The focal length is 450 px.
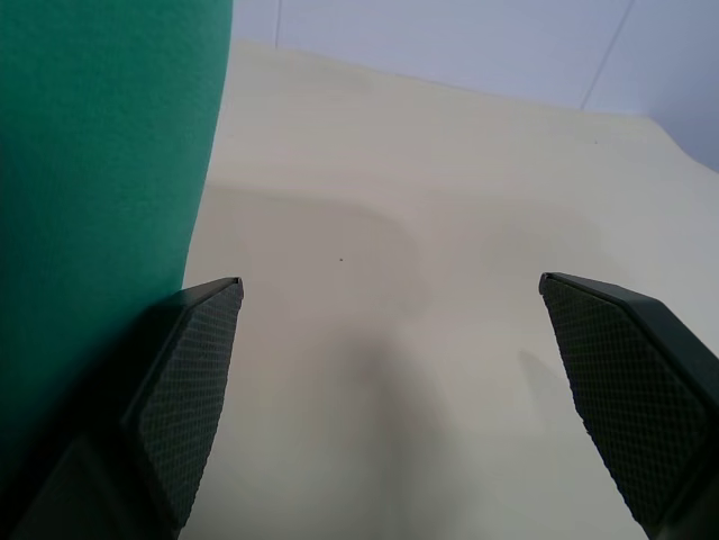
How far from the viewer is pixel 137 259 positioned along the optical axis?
6.6 cm

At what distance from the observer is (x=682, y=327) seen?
0.218 feet

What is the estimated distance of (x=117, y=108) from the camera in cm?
5.8

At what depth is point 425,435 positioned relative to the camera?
129mm

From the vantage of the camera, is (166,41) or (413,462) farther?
(413,462)

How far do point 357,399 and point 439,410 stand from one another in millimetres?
25

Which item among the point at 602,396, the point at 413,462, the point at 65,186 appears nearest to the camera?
the point at 65,186

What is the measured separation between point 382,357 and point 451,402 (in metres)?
0.026

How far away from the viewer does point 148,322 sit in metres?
0.069

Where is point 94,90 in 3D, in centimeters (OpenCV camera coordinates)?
(-3.3, -2.3, 5.6)

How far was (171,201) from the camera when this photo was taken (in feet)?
0.230

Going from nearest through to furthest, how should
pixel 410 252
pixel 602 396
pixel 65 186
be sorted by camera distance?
pixel 65 186, pixel 602 396, pixel 410 252

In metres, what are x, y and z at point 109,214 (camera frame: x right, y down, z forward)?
(-0.033, -0.008, 0.060)

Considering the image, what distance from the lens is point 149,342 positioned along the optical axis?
0.213ft

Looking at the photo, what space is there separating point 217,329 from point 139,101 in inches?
1.63

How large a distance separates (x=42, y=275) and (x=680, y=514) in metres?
0.090

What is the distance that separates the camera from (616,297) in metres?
0.073

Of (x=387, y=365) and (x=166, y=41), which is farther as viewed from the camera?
(x=387, y=365)

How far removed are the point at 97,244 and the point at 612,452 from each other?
0.086 m

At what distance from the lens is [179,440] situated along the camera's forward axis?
0.066 m

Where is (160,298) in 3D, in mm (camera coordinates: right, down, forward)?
(-32, 5, 74)

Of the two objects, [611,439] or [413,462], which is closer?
[611,439]
